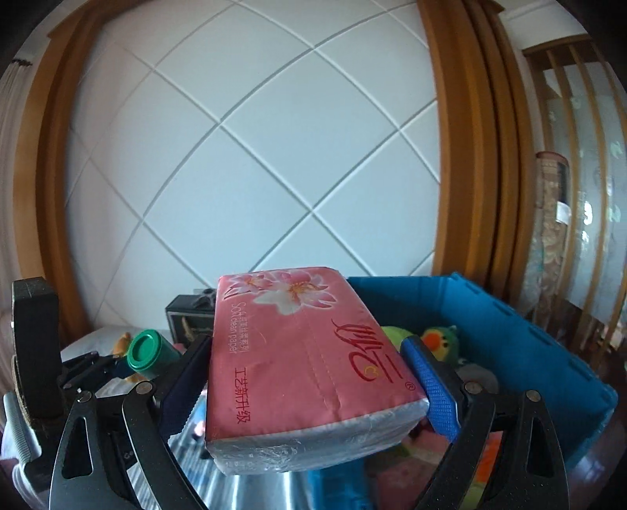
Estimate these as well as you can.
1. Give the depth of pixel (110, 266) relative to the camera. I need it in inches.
27.4 inches
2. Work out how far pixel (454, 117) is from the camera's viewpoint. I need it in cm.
56.1 centimeters
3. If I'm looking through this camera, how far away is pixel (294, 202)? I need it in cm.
71.5 centimeters
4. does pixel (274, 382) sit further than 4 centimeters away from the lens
yes
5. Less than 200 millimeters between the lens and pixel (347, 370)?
yes
